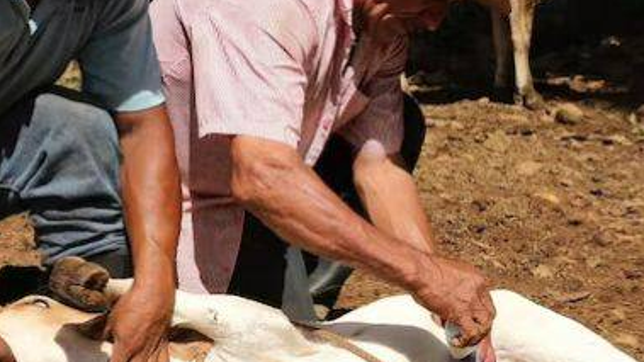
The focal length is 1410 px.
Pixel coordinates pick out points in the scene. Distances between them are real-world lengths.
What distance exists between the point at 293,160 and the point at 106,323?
0.57 meters

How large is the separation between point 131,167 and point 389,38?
2.49 ft

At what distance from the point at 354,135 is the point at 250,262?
47 centimetres

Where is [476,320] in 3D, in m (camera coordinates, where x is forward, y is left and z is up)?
(3.23, -0.35, -0.32)

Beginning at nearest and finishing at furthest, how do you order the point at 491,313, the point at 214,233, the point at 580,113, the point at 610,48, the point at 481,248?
the point at 491,313, the point at 214,233, the point at 481,248, the point at 580,113, the point at 610,48

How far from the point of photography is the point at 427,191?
6.92 m

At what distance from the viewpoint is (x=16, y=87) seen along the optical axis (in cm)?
362

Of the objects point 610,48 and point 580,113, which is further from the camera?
point 610,48

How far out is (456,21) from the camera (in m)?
12.3

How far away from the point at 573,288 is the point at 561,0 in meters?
8.15

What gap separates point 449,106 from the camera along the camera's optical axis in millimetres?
9880

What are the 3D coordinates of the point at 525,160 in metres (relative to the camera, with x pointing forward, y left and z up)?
(7.82, -1.12, 0.11)

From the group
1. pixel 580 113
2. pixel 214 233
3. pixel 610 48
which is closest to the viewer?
pixel 214 233

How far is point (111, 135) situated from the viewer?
3794mm

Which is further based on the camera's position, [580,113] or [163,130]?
[580,113]

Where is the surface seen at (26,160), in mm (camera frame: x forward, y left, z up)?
(3745, 790, 54)

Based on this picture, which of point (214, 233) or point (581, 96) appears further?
point (581, 96)

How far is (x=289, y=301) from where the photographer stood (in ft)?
13.2

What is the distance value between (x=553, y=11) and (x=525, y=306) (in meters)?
9.53

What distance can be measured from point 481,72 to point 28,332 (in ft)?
27.1

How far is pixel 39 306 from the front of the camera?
3.36 m

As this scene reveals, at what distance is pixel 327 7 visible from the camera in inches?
139

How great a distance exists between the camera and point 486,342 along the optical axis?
364 cm
